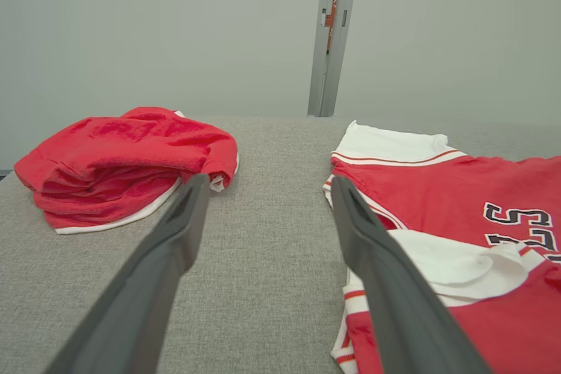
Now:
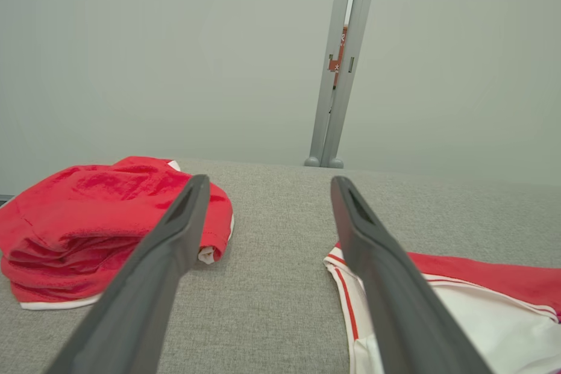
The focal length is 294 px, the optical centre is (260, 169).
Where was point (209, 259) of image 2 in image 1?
[219, 187]
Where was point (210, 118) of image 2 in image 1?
[208, 82]
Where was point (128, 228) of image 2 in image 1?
[146, 158]
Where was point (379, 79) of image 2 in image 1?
[373, 31]
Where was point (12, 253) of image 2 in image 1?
[45, 185]
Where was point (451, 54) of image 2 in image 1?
[443, 2]
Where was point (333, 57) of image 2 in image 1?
[326, 12]
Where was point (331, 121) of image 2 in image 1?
[327, 77]
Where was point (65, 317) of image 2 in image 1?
[97, 237]
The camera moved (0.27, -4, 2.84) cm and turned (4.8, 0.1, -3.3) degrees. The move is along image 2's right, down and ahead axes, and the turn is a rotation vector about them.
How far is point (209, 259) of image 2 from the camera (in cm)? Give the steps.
In image 1: (219, 187)
Lens distortion: small
Without the rotation = (219, 187) rotated by (-4.8, -0.1, 3.3) degrees = (216, 209)
Parallax in y = 209 - 259 = -50 px
Pixels from centre = 209 - 169 = 40 px
Depth = (focal length × move down - pixels from centre × move ahead) / parallax = (294 × (-4) - 40 × 2.84) / (-50) = (-1176 - 113.6) / (-50) = -1289.6 / (-50) = 25.8 cm
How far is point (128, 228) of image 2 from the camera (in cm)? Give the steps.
In image 1: (146, 158)
Lens distortion: small
Without the rotation = (146, 158) rotated by (-4.8, -0.1, 3.3) degrees = (146, 176)
Parallax in y = 176 - 228 = -52 px
Pixels from centre = 176 - 169 = 7 px
Depth = (focal length × move down - pixels from centre × move ahead) / parallax = (294 × (-4) - 7 × 2.84) / (-52) = (-1176 - 19.88) / (-52) = -1195.88 / (-52) = 23.0 cm
